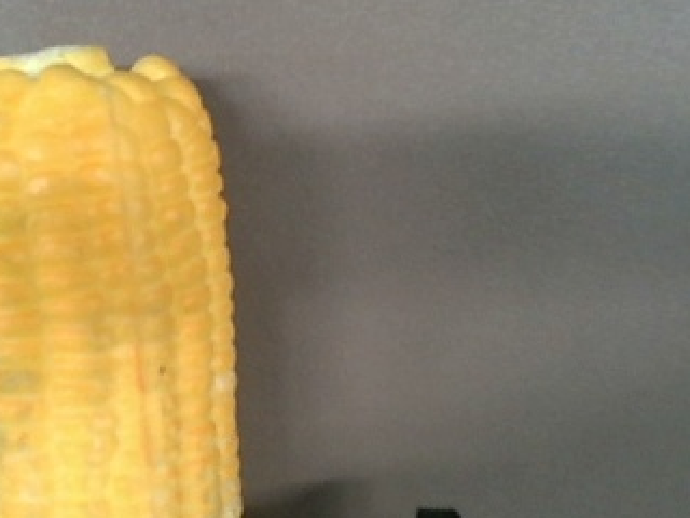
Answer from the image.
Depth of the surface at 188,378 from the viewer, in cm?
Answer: Approx. 12.1 cm
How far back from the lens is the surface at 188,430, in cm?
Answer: Approx. 12.2 cm
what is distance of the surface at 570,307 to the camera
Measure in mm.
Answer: Approx. 167 mm
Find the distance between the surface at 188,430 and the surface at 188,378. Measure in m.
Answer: Approx. 0.008 m
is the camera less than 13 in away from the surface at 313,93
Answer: Yes
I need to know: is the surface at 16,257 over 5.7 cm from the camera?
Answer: Yes
